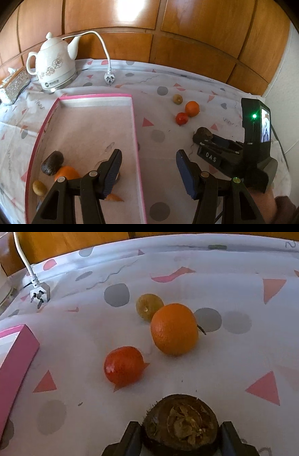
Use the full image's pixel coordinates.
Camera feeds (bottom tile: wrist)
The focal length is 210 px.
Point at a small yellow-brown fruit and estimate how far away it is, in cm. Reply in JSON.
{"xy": [149, 307], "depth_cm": 18.3}
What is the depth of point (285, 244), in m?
0.250
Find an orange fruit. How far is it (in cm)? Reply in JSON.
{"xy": [174, 329], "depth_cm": 14.6}
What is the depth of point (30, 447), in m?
0.122
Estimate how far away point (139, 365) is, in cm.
14.7
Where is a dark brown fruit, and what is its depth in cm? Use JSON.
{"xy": [181, 434], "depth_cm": 10.5}
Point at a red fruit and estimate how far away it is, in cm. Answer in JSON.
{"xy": [124, 365], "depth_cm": 14.1}
